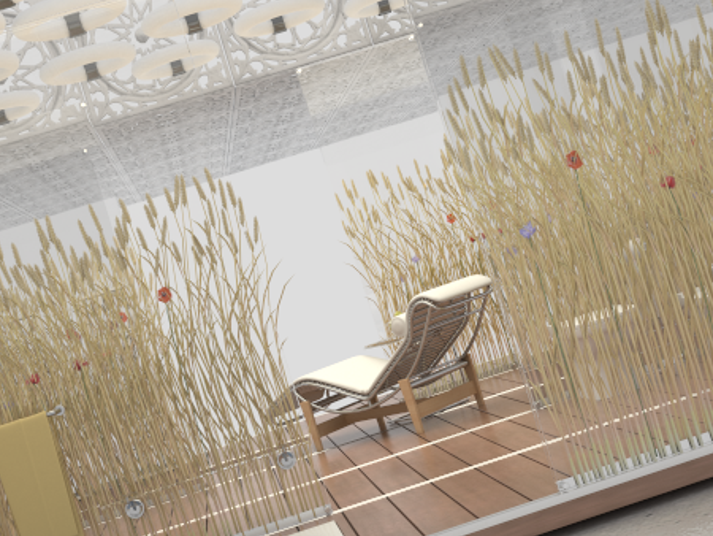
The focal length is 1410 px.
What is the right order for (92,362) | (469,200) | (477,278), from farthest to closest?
(477,278), (92,362), (469,200)

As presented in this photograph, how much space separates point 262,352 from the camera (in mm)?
6543

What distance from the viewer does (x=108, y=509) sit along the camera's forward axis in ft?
21.2

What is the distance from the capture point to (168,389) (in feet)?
21.3

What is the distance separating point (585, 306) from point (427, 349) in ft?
11.1

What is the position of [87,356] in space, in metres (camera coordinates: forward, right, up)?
(6.46, -1.24, -0.41)

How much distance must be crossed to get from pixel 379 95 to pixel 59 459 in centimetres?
484

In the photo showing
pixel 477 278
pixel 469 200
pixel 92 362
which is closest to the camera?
pixel 469 200

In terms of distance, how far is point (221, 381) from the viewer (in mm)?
6518

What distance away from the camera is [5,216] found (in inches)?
254

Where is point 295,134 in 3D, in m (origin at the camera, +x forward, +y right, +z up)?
(16.52, -0.72, 1.58)

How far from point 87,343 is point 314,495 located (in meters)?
1.27

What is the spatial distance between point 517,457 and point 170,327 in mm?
1722

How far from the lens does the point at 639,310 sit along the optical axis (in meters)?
5.45

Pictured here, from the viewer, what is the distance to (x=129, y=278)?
649cm

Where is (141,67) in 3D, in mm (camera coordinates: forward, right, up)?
(6530, -1003, 936)

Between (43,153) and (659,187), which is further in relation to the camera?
(43,153)

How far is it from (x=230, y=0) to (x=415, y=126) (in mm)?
1828

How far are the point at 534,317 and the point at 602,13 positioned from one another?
121cm

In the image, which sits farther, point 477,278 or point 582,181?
point 477,278

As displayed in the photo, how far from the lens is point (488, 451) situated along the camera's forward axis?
700 cm

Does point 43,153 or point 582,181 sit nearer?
point 582,181

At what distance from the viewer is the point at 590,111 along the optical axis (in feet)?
17.9
